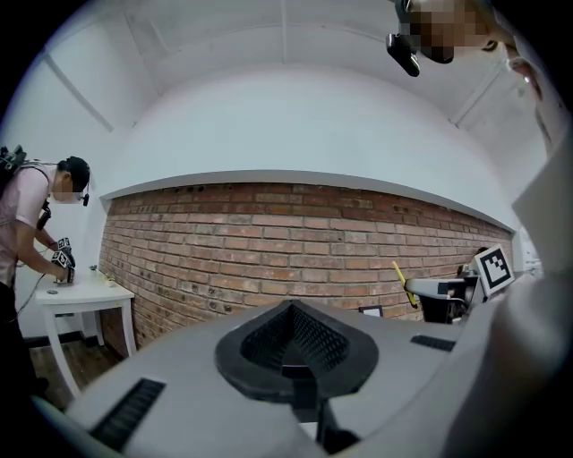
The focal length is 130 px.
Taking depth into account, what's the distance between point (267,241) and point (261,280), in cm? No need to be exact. Roughly 17 centimetres
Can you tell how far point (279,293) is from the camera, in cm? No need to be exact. Roughly 53 centimetres
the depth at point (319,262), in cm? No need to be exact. Roughly 56 centimetres
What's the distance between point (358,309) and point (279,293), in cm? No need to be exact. Roughly 35 centimetres
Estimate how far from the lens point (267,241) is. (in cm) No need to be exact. Roughly 59 centimetres
